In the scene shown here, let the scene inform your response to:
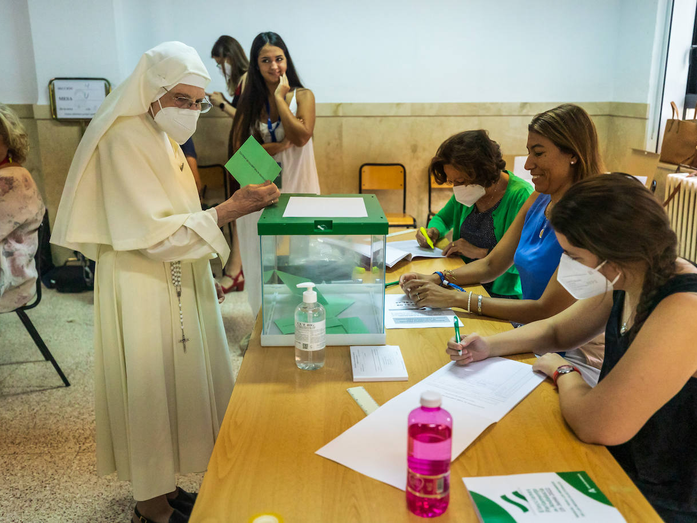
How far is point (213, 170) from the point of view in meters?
5.14

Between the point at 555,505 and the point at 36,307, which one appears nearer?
the point at 555,505

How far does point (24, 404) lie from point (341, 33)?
3574mm

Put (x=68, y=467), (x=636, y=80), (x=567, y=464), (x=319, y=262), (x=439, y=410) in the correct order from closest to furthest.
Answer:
(x=439, y=410), (x=567, y=464), (x=319, y=262), (x=68, y=467), (x=636, y=80)

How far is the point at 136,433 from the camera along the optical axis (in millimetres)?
1907

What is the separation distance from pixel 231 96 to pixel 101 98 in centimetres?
99

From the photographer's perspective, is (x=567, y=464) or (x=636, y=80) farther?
(x=636, y=80)

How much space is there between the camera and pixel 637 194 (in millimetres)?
1211

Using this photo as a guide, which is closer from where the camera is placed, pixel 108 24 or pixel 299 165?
pixel 299 165

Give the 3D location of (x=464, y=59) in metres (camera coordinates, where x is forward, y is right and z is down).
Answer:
(5.01, 0.98, -1.70)

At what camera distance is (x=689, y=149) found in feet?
11.1

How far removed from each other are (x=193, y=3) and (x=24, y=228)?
273 centimetres

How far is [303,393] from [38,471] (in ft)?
5.61

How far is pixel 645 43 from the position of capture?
14.0ft

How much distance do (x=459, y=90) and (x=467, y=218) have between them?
250cm

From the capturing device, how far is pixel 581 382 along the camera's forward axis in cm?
136

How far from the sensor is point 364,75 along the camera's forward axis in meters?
5.03

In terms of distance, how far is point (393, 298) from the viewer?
2157 mm

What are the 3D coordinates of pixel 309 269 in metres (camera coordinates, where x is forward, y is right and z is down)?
(1.84, -0.12, 0.02)

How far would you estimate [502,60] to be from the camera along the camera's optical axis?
499cm

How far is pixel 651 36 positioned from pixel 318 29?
2517 mm

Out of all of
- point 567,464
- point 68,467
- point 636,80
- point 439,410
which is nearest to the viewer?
point 439,410

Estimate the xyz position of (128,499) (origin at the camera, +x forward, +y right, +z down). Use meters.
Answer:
(2.38, -0.87, 0.93)
